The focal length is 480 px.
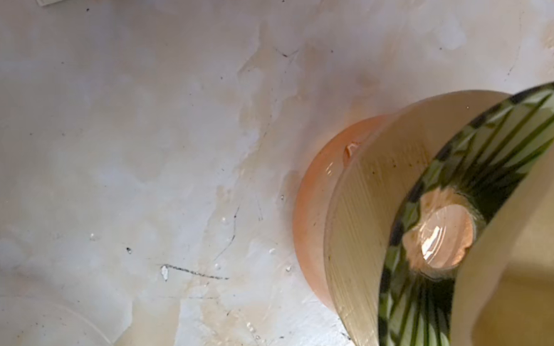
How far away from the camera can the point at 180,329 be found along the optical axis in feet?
0.835

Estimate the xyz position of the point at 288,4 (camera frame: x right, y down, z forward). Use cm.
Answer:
(0.7, -7.9, 24.6)

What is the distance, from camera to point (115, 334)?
25.3 cm

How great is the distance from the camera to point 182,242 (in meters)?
0.251

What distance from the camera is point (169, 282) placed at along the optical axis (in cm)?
25.2

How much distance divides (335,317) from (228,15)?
6.27 inches

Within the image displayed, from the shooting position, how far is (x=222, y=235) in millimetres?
252

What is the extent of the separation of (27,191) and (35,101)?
42 millimetres

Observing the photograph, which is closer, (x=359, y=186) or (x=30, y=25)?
(x=359, y=186)

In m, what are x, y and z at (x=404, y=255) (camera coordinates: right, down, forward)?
(0.030, 0.018, 0.109)

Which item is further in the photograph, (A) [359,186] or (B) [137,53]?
(B) [137,53]

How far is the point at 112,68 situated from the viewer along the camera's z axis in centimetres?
24.4

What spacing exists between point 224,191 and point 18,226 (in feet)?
0.344

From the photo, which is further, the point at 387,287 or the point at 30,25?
the point at 30,25

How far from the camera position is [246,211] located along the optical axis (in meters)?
0.252

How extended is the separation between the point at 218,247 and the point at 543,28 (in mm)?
205

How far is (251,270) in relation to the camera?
25.4cm
